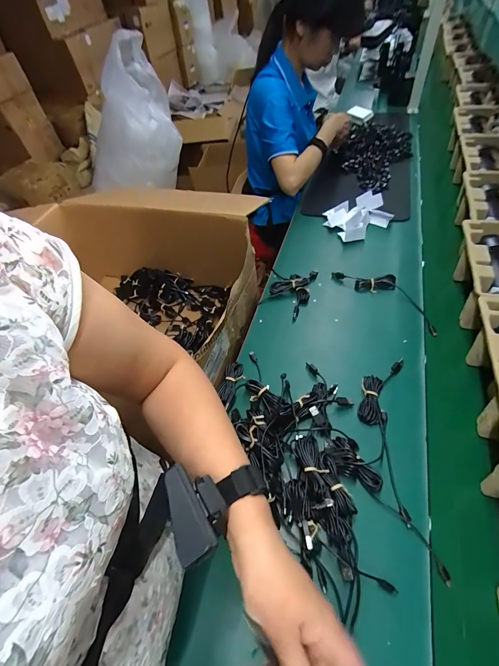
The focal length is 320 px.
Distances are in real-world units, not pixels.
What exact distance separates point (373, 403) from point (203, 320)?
1.290ft

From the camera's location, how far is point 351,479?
1.606ft

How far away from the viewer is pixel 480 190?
74.9cm

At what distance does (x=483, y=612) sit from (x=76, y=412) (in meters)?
0.54

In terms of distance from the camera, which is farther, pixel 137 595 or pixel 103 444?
pixel 137 595

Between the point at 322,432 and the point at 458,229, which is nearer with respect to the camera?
the point at 322,432

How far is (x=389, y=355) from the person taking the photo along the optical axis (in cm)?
59.8

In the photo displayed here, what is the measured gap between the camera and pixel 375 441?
517 millimetres

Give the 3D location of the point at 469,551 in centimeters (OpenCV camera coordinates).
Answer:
(31.4, 31.2, 45.7)

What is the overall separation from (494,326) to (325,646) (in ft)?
1.70

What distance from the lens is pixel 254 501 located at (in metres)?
0.26

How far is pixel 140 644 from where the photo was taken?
0.880 ft

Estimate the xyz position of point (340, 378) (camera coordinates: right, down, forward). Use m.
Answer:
(0.166, 0.084, 0.587)

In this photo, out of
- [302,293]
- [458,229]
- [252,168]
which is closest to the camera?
[302,293]

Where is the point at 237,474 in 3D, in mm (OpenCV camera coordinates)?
(-11, 120, 271)

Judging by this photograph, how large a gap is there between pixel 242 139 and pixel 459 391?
1938mm

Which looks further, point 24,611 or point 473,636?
point 473,636

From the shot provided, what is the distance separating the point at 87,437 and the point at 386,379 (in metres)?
0.52

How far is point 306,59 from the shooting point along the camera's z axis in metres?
0.92

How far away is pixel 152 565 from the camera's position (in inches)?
11.58

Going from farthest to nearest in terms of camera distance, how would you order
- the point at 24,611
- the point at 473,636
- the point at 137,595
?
the point at 473,636 → the point at 137,595 → the point at 24,611

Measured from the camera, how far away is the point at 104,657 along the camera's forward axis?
24.5cm

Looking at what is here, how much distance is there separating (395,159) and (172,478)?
1.23m
